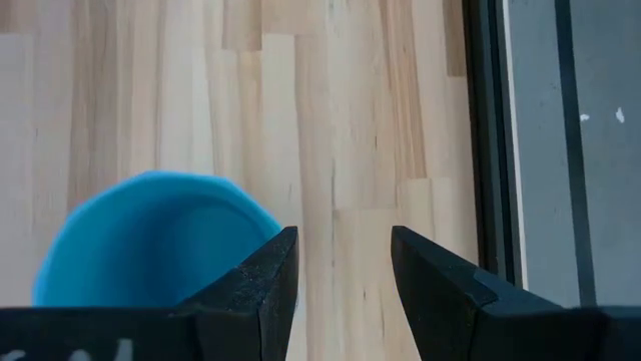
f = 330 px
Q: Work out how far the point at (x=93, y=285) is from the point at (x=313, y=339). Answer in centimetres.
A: It's about 13.8 cm.
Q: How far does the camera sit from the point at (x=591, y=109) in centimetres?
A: The point at (x=591, y=109) sits about 129.0 cm away.
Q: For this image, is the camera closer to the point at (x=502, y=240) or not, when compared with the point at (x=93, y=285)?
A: Nope
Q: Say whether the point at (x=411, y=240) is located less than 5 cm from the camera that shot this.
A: Nope
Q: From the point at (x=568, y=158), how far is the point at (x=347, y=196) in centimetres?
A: Roughly 140.8 cm in a straight line.
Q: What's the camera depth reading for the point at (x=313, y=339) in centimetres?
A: 21.7 cm.
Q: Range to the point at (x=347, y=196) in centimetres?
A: It's about 22.7 cm away.
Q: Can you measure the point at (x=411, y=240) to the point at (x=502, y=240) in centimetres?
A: roughly 17.3 cm
